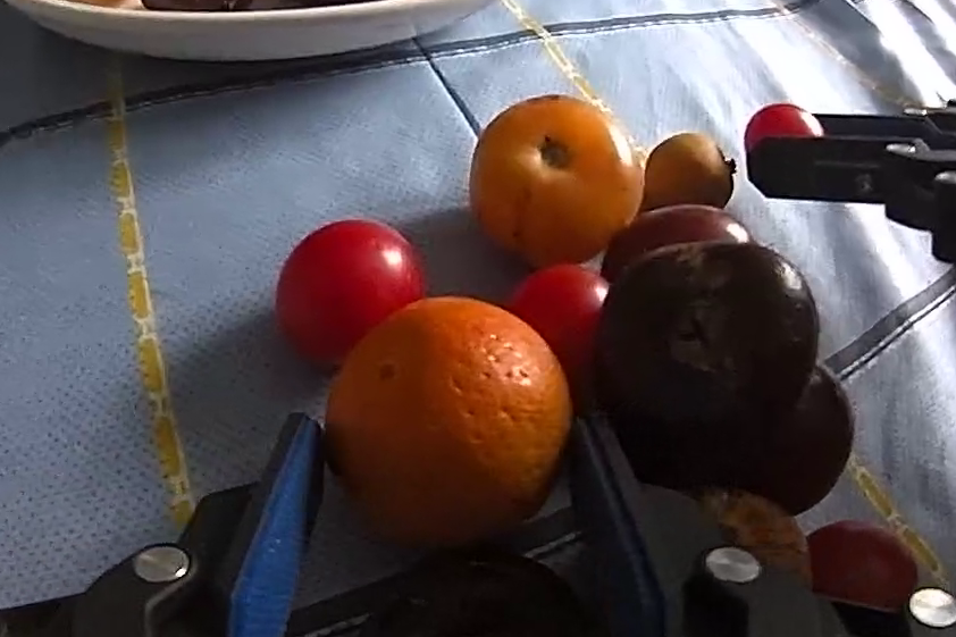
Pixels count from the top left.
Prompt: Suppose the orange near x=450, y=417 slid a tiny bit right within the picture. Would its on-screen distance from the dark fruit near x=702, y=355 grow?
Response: no

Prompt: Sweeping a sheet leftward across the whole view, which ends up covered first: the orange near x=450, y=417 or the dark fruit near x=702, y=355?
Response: the dark fruit

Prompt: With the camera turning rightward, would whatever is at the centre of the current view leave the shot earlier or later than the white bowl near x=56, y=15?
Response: later

